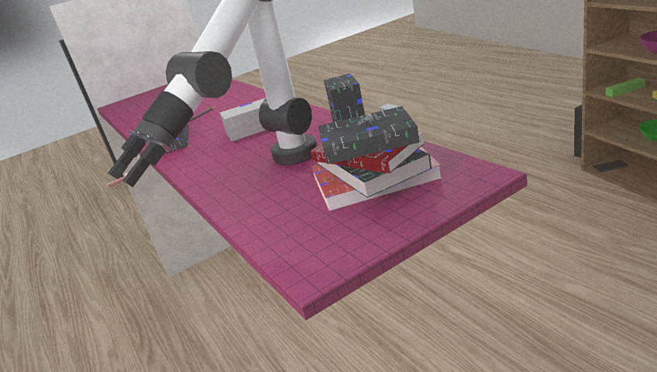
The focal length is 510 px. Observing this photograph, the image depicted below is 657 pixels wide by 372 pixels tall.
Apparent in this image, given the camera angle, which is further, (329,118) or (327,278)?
(329,118)

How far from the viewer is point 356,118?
42.71 inches

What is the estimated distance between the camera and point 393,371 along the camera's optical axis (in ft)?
5.875

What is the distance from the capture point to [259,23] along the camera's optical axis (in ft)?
3.666

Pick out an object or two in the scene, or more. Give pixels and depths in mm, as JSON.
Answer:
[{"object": "book", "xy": [368, 135], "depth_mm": 989}]

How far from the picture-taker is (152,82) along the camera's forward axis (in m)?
2.291

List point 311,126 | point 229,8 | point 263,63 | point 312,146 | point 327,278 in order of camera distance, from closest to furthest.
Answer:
point 327,278, point 229,8, point 263,63, point 312,146, point 311,126

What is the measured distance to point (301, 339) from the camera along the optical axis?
2026 millimetres

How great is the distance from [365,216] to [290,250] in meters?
0.158

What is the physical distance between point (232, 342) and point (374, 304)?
600 millimetres

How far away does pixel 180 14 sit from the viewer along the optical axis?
7.448 ft

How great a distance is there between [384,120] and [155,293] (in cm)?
187.9

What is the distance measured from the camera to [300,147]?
124.2cm

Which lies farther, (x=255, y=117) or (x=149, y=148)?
(x=255, y=117)

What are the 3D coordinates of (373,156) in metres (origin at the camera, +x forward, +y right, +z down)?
(0.980, 0.087, -0.056)

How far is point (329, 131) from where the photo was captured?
1050 millimetres

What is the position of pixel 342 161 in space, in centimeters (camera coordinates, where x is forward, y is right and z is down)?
(102.6, 2.7, -4.9)

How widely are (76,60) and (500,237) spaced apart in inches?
77.81
